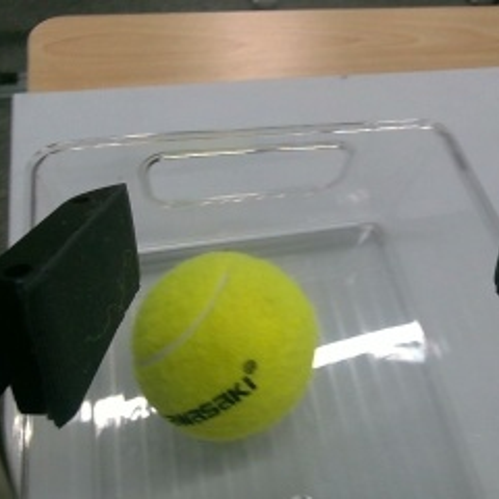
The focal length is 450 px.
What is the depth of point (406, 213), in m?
0.253
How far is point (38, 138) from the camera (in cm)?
24.6
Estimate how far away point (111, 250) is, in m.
0.089
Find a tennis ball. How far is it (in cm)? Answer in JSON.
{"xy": [225, 317], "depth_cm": 12.9}
